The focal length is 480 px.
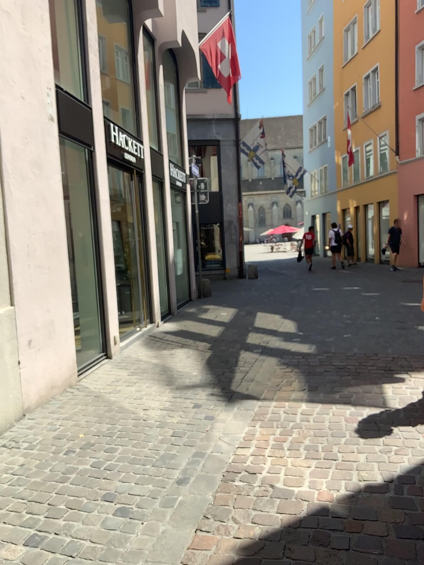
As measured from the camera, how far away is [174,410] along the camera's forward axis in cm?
375

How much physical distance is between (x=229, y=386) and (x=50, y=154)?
2577mm

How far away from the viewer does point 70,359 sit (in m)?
4.48

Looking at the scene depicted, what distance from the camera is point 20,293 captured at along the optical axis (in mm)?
3633

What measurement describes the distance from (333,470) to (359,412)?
0.87 meters

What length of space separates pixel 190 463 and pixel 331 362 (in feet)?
7.34

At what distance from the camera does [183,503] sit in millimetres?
2455

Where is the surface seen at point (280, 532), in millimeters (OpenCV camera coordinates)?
(304, 1131, 2141)

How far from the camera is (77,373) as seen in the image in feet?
15.8

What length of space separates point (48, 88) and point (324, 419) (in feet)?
11.8

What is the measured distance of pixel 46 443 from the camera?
10.5ft

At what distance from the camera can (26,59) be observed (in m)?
3.78

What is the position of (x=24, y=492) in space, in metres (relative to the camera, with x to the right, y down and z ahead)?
(-1.02, 1.15, 2.58)

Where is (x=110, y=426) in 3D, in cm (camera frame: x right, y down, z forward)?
(-75, 106, 347)

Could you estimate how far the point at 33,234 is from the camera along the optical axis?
384cm

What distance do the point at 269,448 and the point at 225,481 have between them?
0.46m

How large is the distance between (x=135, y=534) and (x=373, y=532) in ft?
3.54

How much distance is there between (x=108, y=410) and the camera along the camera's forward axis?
3.79 m
